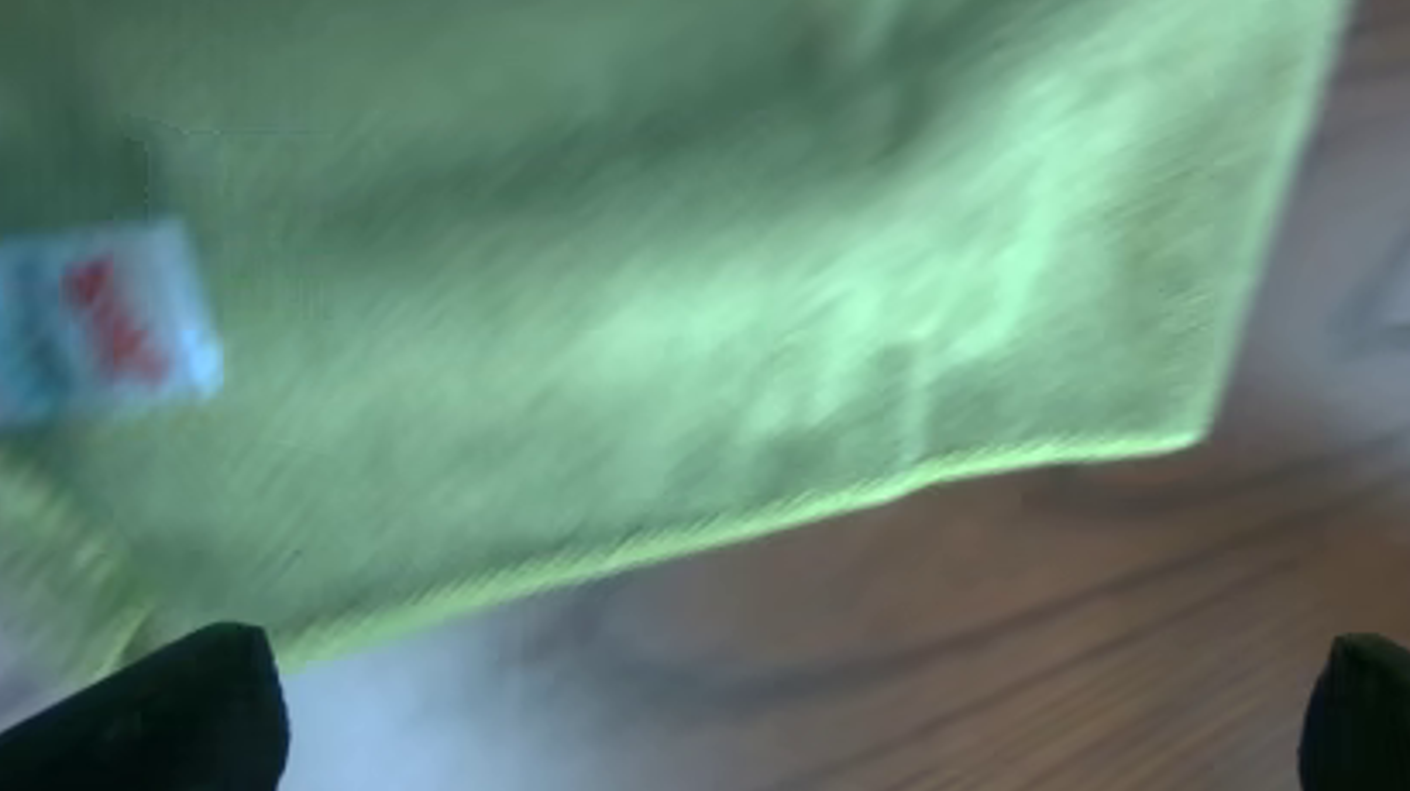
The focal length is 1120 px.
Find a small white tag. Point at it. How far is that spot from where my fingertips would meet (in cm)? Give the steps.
Where the fingertips would meet: at (771, 685), depth ~ 9.5 cm
Small white tag: at (5, 335), depth ~ 13.5 cm
Ahead = object depth - fingertip depth = 13.5 - 9.5 = 4.0 cm
Right of the fingertips ~ -9.4 cm
Down from the fingertips ~ -2.8 cm
Straight-line distance = sqrt(ahead**2 + right**2 + down**2) = sqrt(4.0**2 + (-9.4)**2 + (-2.8)**2) = 10.6 cm
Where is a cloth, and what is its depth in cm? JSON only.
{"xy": [686, 32], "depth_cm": 16.9}
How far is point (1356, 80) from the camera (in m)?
0.243
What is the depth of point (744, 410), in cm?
18.4
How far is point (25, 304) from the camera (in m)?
0.135
